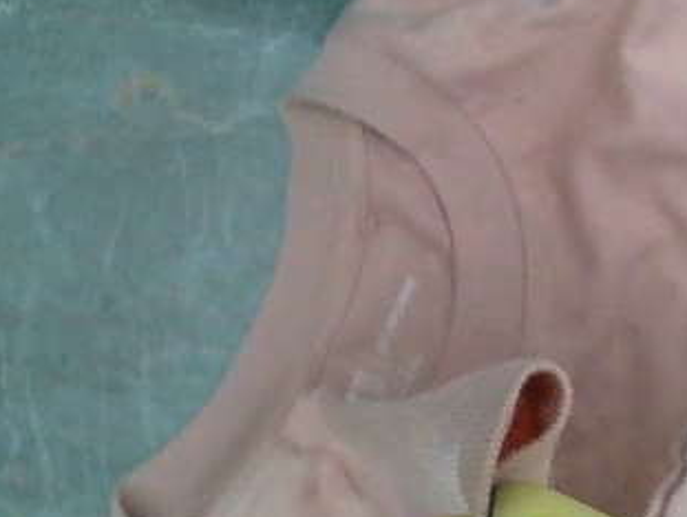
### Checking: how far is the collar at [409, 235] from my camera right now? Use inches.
about 11 in

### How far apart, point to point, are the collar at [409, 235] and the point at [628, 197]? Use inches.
about 3 in

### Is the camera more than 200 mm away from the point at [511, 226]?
yes

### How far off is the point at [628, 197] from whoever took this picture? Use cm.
about 27 cm

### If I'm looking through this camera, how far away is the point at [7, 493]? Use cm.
about 30 cm

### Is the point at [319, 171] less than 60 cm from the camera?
yes

